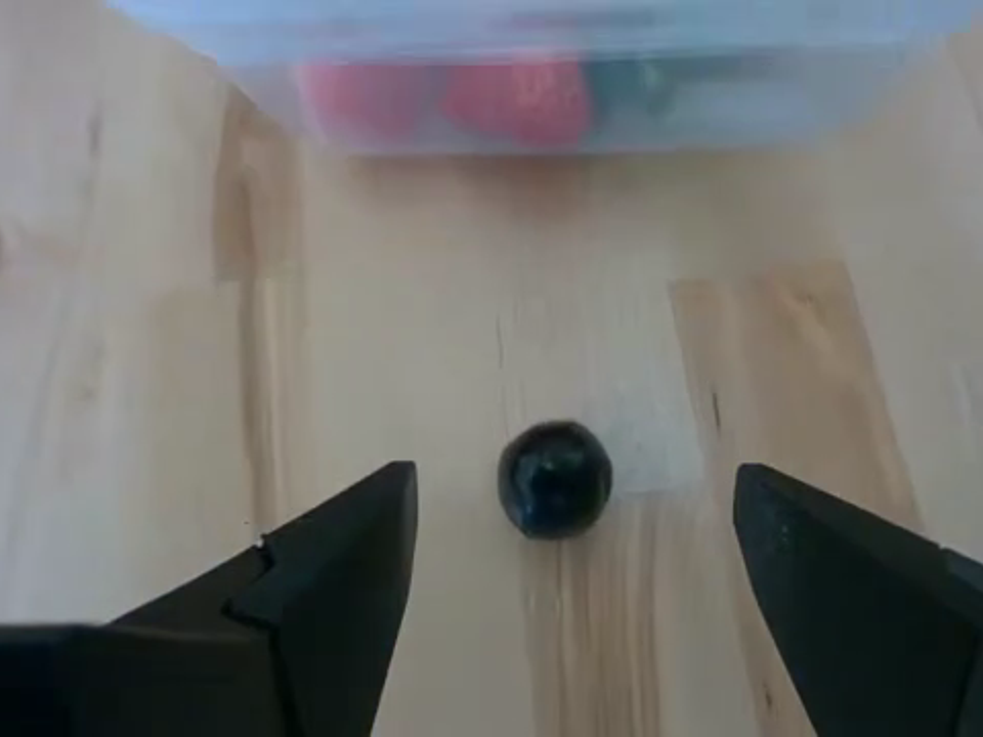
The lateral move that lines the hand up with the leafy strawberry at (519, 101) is 10 millimeters to the left.
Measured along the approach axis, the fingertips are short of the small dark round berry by 22 millimeters.
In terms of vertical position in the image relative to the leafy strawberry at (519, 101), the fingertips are further down.
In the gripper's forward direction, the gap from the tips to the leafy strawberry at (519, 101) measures 57 millimeters.
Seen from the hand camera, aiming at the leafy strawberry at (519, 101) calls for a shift up.
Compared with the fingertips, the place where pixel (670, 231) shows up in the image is higher.
